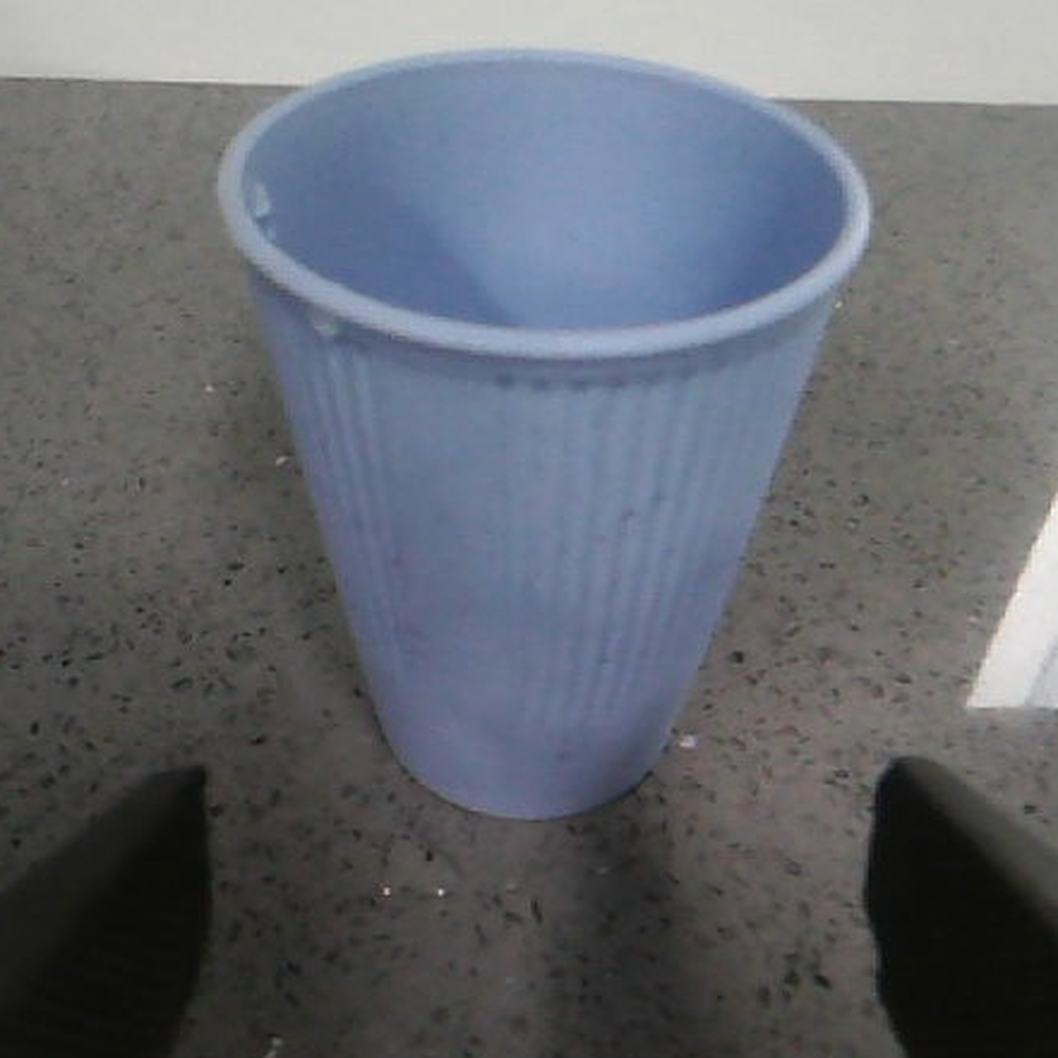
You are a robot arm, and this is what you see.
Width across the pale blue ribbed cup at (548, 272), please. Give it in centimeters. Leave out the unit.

6.9

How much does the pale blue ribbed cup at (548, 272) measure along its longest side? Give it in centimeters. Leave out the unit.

10.2

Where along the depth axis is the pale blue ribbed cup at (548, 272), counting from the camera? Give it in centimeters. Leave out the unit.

19.1

